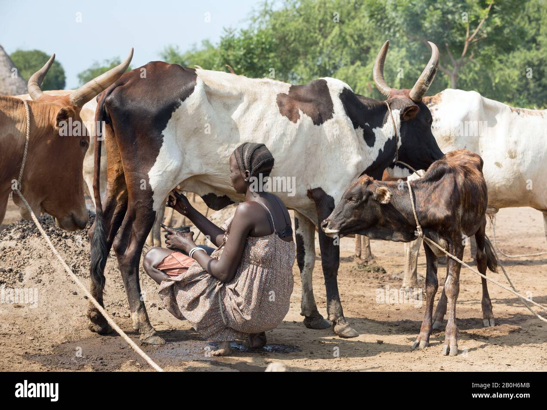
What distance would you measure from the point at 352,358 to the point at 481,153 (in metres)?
3.60

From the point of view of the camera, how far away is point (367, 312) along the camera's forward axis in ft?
22.5

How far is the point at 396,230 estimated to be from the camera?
5.38m

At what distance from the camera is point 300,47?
28.1m

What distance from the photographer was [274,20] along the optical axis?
28578mm

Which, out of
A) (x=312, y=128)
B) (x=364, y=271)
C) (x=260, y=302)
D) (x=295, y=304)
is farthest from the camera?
(x=364, y=271)

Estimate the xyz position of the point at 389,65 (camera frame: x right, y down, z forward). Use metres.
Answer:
(4.22, -5.06, 22.27)

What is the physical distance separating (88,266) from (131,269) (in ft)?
6.38

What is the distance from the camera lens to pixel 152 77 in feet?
17.3

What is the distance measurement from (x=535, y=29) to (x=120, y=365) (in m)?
31.6

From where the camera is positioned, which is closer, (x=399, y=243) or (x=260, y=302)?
(x=260, y=302)

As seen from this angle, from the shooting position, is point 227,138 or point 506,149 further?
point 506,149

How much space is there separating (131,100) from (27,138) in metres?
1.01

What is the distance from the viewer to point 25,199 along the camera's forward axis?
455 centimetres

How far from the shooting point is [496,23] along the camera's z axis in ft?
58.1

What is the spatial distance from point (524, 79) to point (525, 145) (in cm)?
2454

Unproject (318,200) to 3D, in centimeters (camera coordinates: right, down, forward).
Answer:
(44, -4, 590)

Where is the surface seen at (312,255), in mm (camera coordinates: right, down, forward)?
(403, 531, 6407)

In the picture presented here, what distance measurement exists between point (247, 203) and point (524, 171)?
4500mm

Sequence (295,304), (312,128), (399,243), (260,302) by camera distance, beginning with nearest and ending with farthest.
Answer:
(260,302)
(312,128)
(295,304)
(399,243)

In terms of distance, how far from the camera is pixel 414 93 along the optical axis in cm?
647

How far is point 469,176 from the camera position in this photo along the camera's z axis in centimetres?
538
